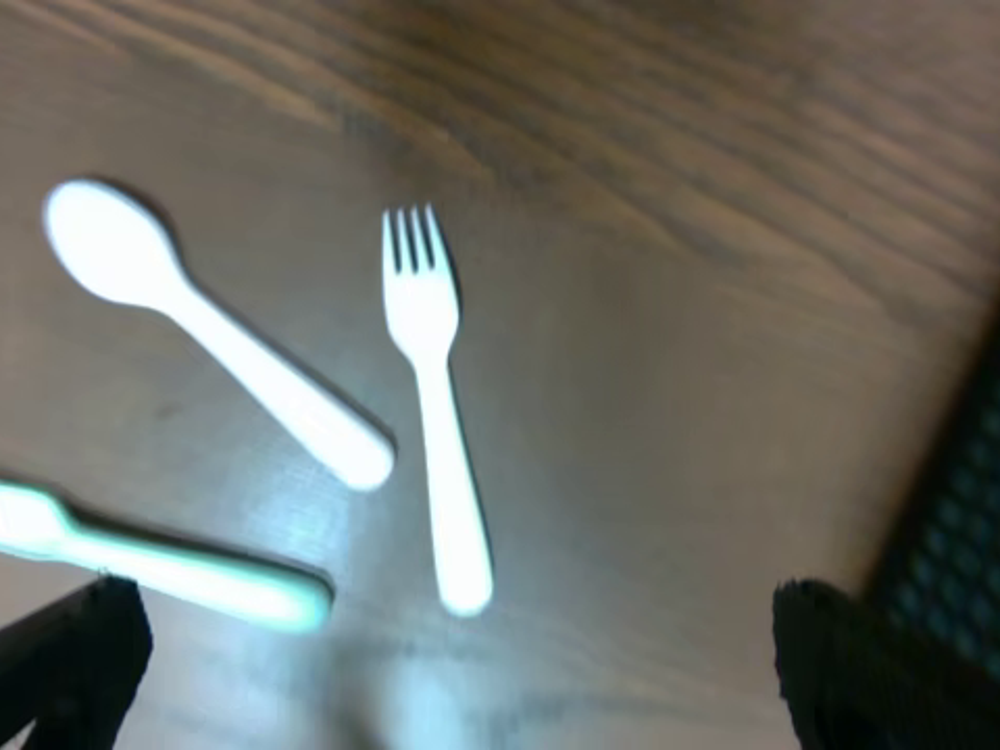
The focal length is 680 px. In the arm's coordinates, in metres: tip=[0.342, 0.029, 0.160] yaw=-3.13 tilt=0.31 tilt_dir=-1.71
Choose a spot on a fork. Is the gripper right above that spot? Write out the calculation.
Fork: pixel (421, 309)
Going straight down, the gripper lands at: (429, 396)
Offset right in the picture: about -0.003 m
Offset up in the picture: about 0.033 m
Picture right, in the arm's axes = (cos(yaw), sin(yaw)) = (cos(-3.13), sin(-3.13)) = (-1.000, -0.012)
Picture up, in the arm's axes = (-sin(yaw), cos(yaw)) = (0.012, -1.000)
Move = offset right * picture right + offset up * picture up = -0.003 * (-1.000, -0.012) + 0.033 * (0.012, -1.000) = (0.003, -0.033) m
Goal = tip + move = (0.342, 0.029) + (0.003, -0.033) = (0.345, -0.004) m
Distance to move = sqrt(0.003^2 + (-0.033)^2) = 0.033 m
Lined up (within 0.02 m)? 0.033 >= 0.02, so no
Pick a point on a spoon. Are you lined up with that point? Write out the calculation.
Spoon: pixel (107, 236)
Going straight down, the gripper lands at: (429, 396)
Offset right in the picture: about -0.117 m
Offset up in the picture: about 0.058 m
Picture right, in the arm's axes = (cos(yaw), sin(yaw)) = (cos(-3.13), sin(-3.13)) = (-1.000, -0.012)
Picture up, in the arm's axes = (-sin(yaw), cos(yaw)) = (0.012, -1.000)
Move = offset right * picture right + offset up * picture up = -0.117 * (-1.000, -0.012) + 0.058 * (0.012, -1.000) = (0.118, -0.057) m
Goal = tip + move = (0.342, 0.029) + (0.118, -0.057) = (0.460, -0.028) m
Distance to move = sqrt(0.118^2 + (-0.057)^2) = 0.131 m
Lined up (within 0.02 m)? 0.131 >= 0.02, so no
